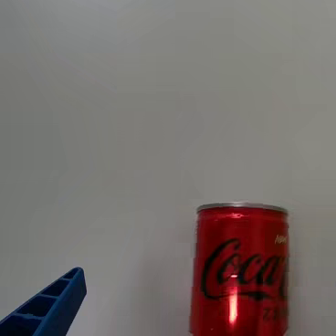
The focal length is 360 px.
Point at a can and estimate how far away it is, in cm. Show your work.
Position in the image: (239, 316)
Endpoints: (190, 314), (287, 317)
Span in pixels = √((287 − 190)² + (317 − 314)²) = 97 px
Actual span ≈ 4.8 cm
Depth = focal length × actual span / span in pixels = 360 × 4.8 / 97 = 17.8 cm
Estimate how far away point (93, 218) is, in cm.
22.2
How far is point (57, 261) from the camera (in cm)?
21.3
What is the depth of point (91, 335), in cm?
20.4
